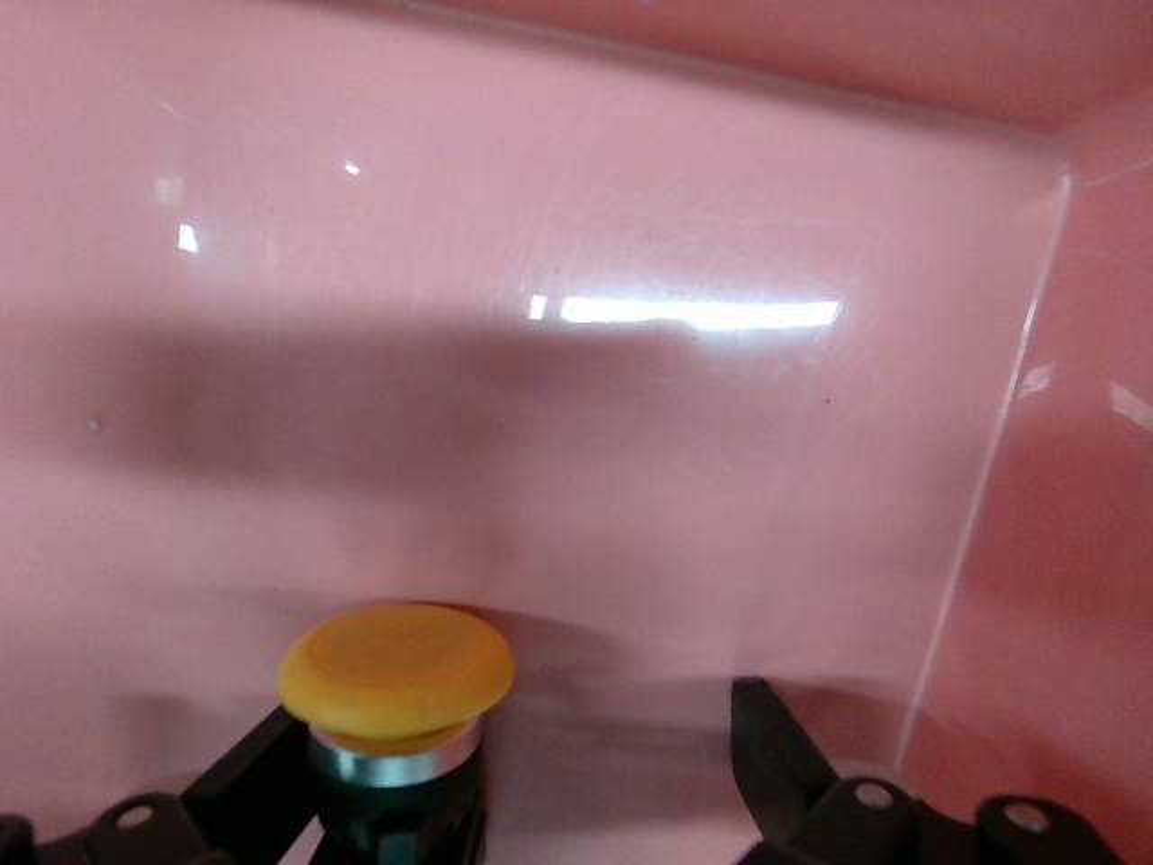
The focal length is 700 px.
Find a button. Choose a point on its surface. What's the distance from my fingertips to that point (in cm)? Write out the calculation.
Where the fingertips would meet: pixel (534, 689), depth ≈ 16.4 cm
Button: pixel (399, 674), depth ≈ 11.8 cm
Forward = object depth − fingertip depth = 11.8 − 16.4 = -4.6 cm
Right of the fingertips ≈ -2.0 cm
Down from the fingertips ≈ -1.9 cm
Distance = √(forward² + right² + down²) = √((-4.6)² + (-2.0)² + (-1.9)²) = 5.4 cm
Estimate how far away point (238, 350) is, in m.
0.131
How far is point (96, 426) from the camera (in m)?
0.134
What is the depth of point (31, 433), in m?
0.135
